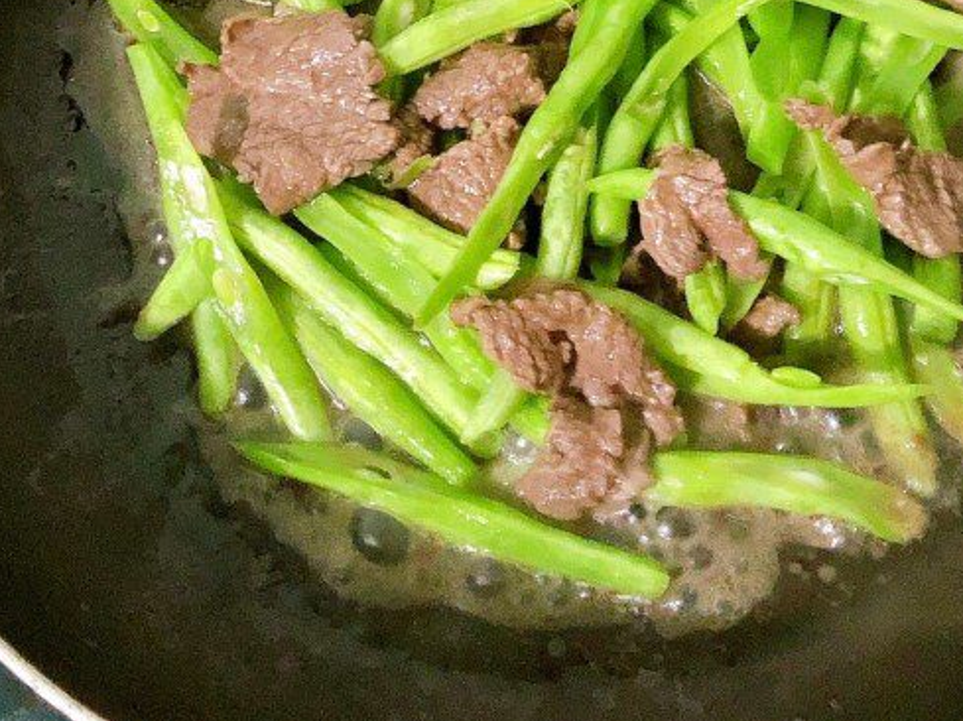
Question: Before I do anything, I need to know how wide the green bean located at (459, 513) is.
Answer: Roughly 0.009 m.

Question: Give me the width of the sliced beef located at (579, 394), please.
Answer: Roughly 0.032 m.

Question: Length of the green bean located at (459, 513) (longest side)?
Answer: Roughly 0.078 m.

Question: Length of the straight line joining the stir-fried food located at (591, 150) and the green bean located at (459, 513)?
Answer: Roughly 0.071 m.

